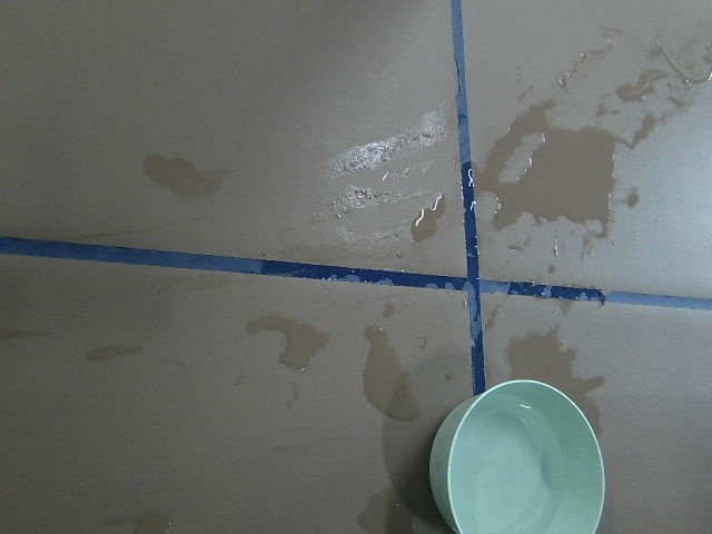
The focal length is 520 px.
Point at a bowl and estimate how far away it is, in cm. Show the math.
Location: (517, 462)
Opposite edges: (431, 457), (601, 457)
Span in pixels = 601 - 431 = 170 px
Real span ≈ 11.7 cm
Depth = focal length × real span / span in pixels = 520 × 11.7 / 170 = 35.8 cm
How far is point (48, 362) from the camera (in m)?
0.284
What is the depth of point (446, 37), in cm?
43.4
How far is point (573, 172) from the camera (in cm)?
45.1
